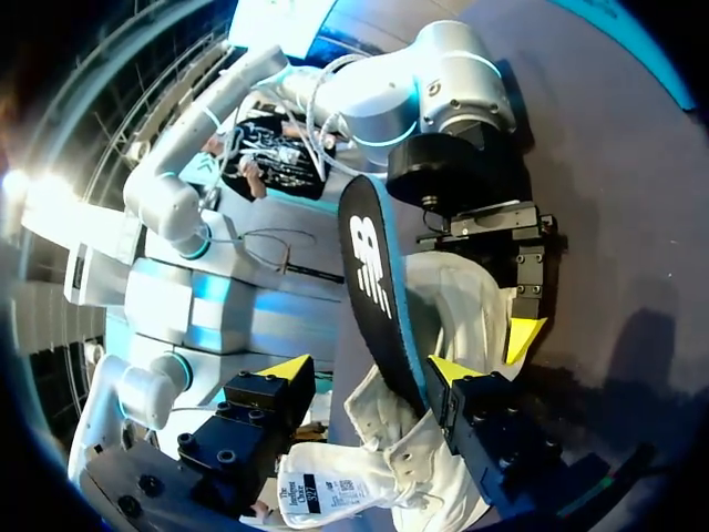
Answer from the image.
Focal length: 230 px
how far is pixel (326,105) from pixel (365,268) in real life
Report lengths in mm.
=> 336
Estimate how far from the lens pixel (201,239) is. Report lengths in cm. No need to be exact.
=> 51
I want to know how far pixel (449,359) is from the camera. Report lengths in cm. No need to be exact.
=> 12
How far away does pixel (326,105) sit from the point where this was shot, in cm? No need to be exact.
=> 31
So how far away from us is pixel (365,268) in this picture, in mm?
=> 135
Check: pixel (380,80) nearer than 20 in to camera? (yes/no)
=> yes
